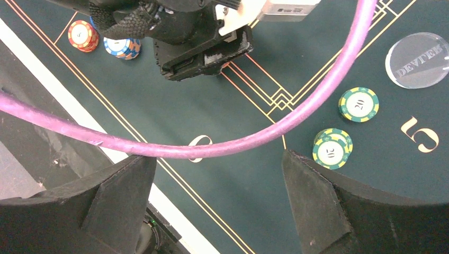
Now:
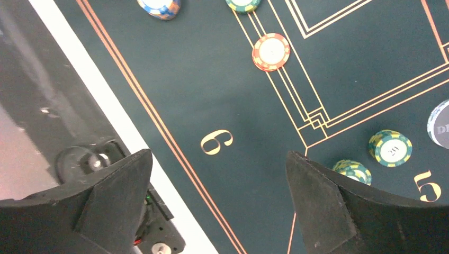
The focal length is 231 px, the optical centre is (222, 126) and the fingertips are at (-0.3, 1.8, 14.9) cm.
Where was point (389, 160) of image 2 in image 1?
[360, 114]
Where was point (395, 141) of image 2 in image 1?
[357, 95]
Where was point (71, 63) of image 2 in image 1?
[71, 116]
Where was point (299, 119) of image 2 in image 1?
[265, 105]
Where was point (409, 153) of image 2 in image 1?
[376, 102]
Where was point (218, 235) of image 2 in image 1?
[226, 244]
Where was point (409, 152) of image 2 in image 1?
[376, 101]
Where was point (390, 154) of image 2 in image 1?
[358, 108]
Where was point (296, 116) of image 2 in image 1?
[261, 104]
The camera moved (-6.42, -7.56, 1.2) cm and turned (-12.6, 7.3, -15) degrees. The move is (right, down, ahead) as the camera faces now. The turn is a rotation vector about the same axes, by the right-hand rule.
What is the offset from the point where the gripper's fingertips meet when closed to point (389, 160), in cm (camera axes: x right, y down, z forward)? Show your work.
Match in image 1: (360, 114)
Lens distortion: small
Without the rotation = (360, 114) rotated by (12.6, -7.3, 15) degrees = (330, 96)
Parallax in y = 96 - 160 = -64 px
Pixels from centre = 96 - 126 = -30 px
Depth = (focal length * move down - pixels from centre * move ahead) / parallax = (231 * (-7.56) - (-30) * 1.2) / (-64) = (-1746.36 - (-36)) / (-64) = -1710.36 / (-64) = 26.7 cm
Right of the camera ~ 19.6 cm
Down from the camera ~ 3.9 cm
Offset = (right, down, depth) - fingertips = (19.6, 3.9, 26.7) - (-0.3, 1.8, 14.9) = (19.9, 2.1, 11.8) cm
Is that point where the fingertips would close? no
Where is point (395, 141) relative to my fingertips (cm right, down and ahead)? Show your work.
Match in image 1: (357, 95)
Lens distortion: small
Without the rotation = (357, 95) rotated by (12.6, -7.3, 15) degrees = (334, 77)
Parallax in y = 77 - 141 = -64 px
Pixels from centre = 77 - 126 = -49 px
Depth = (focal length * move down - pixels from centre * move ahead) / parallax = (231 * (-7.56) - (-49) * 1.2) / (-64) = (-1746.36 - (-58.8)) / (-64) = -1687.56 / (-64) = 26.4 cm
Right of the camera ~ 20.0 cm
Down from the camera ~ 1.7 cm
Offset = (right, down, depth) - fingertips = (20.0, 1.7, 26.4) - (-0.3, 1.8, 14.9) = (20.3, -0.1, 11.5) cm
Is that point where the fingertips would close? no
